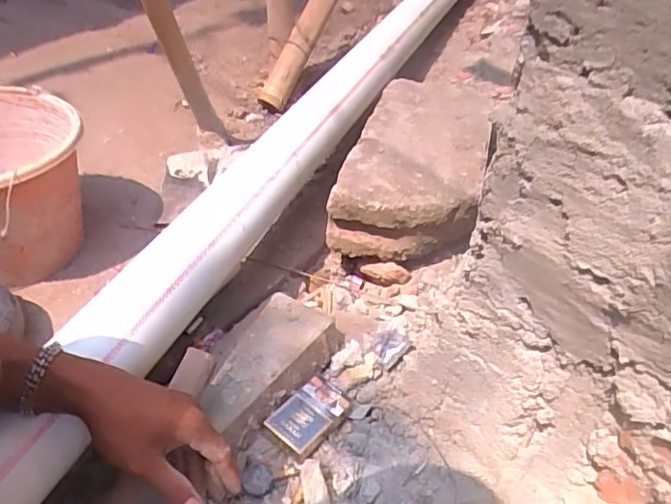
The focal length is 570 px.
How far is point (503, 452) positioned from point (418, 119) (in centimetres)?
53.3

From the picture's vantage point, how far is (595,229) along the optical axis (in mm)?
361

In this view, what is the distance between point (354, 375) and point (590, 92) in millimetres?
444

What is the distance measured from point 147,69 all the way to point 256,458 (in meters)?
0.974

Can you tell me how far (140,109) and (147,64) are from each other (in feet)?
0.533

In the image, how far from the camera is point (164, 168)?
1003 mm

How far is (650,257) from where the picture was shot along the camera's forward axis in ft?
1.118

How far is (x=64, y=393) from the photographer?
1.405ft

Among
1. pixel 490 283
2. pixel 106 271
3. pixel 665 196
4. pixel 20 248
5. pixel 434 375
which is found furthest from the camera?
pixel 106 271

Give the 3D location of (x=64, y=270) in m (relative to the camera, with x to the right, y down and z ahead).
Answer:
(-0.389, 0.026, 0.814)

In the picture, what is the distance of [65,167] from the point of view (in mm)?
721

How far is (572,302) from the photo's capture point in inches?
15.98

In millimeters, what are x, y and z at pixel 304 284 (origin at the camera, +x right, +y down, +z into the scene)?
(-44, 47, 813)

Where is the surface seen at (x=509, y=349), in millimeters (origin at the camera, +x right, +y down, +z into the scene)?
(148, 83, 484)

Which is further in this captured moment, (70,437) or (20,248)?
(20,248)

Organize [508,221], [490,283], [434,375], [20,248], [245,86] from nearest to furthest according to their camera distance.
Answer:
[508,221], [490,283], [434,375], [20,248], [245,86]

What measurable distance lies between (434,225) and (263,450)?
348mm

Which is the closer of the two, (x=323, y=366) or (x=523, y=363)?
(x=523, y=363)

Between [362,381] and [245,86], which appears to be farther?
[245,86]

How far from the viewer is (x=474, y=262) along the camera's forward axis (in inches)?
18.72

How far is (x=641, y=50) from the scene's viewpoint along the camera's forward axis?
31.5cm

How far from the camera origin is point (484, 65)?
118.0 centimetres

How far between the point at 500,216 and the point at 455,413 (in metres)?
0.250
